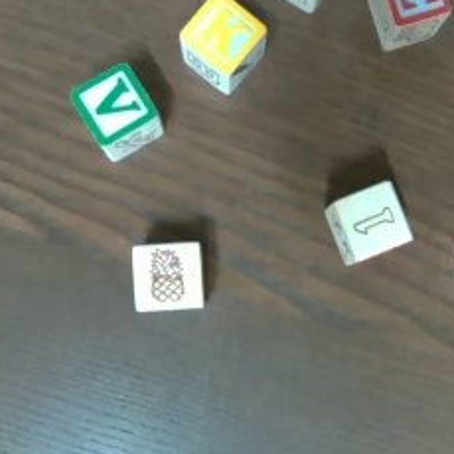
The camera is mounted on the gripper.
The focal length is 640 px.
camera range to the yellow-topped cube located at (224, 34) - 297 millimetres
the yellow-topped cube located at (224, 34)_width - 34 millimetres
